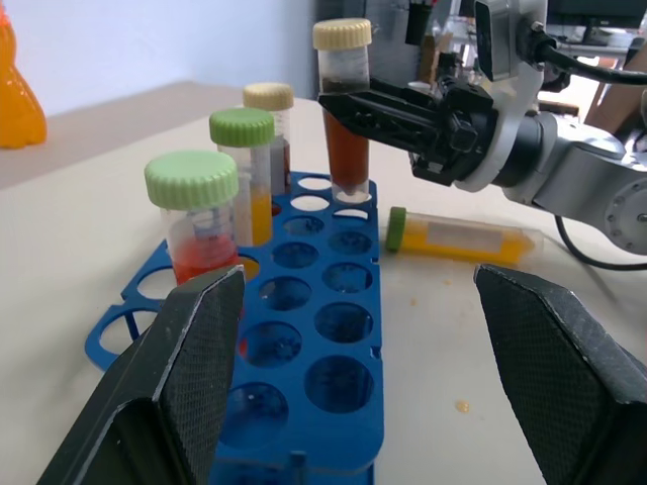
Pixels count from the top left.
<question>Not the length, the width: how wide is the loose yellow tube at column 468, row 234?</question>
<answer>It's about 3 centimeters across.</answer>
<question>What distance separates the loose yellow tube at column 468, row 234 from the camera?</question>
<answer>About 30 centimeters.</answer>
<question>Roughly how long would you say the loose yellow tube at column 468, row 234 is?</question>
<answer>Around 11 centimeters long.</answer>
